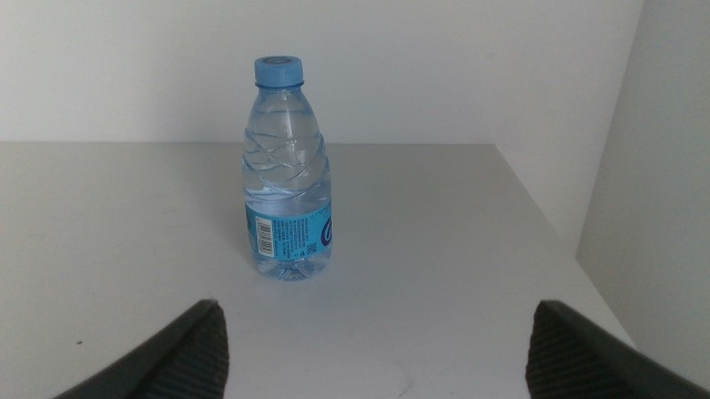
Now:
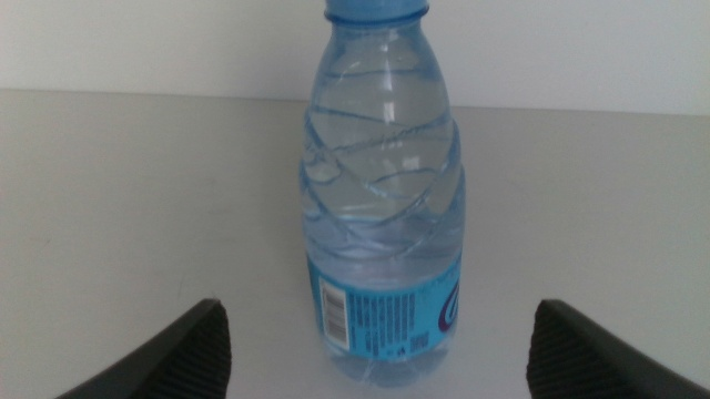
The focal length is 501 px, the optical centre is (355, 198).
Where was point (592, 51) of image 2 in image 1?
[410, 100]
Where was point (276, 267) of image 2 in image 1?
[217, 237]
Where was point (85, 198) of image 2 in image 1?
[61, 208]
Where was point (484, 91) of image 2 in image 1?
[345, 127]
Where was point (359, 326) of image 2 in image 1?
[279, 239]
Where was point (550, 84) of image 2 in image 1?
[387, 122]
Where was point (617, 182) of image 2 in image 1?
[427, 178]
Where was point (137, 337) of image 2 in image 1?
[132, 278]
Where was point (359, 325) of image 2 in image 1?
[279, 238]
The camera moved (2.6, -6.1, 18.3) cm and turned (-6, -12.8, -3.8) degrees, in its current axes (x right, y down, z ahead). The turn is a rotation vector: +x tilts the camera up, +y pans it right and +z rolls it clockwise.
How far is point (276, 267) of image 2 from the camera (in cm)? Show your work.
Match in image 1: (217, 237)
Lens distortion: small
Corrected for the turn = (217, 237) rotated by (6, 12.8, 3.8) degrees = (332, 179)
Shift in y = 179 - 267 = -88 px
Pixels from centre = 179 - 198 = -19 px
Depth = (focal length * move down - pixels from centre * move ahead) / shift = (501 * (-6.1) - (-19) * 18.3) / (-88) = (-3056.1 - (-347.7)) / (-88) = -2708.4 / (-88) = 30.8 cm
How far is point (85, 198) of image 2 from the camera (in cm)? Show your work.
Match in image 1: (61, 208)
Lens distortion: small
Corrected for the turn = (61, 208) rotated by (6, 12.8, 3.8) degrees = (197, 143)
Shift in x = 197 - 85 = 112 px
Pixels from centre = 197 - 355 = -158 px
Depth = (focal length * move right - pixels from centre * move ahead) / shift = (501 * 2.6 - (-158) * 18.3) / 112 = (1302.6 - (-2891.4)) / 112 = 4194 / 112 = 37.4 cm
